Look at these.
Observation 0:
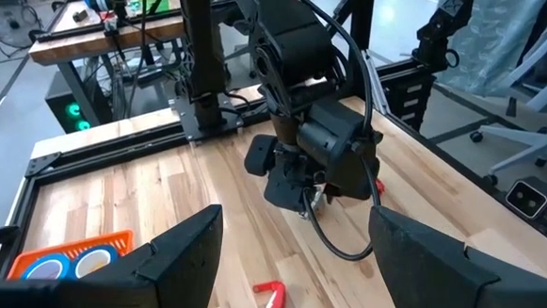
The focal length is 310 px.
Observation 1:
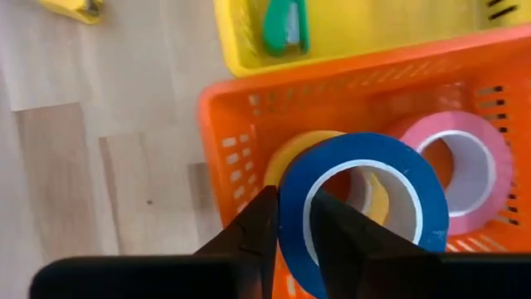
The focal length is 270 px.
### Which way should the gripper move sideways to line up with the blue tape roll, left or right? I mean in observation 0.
Left.

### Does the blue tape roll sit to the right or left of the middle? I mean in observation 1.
Right.

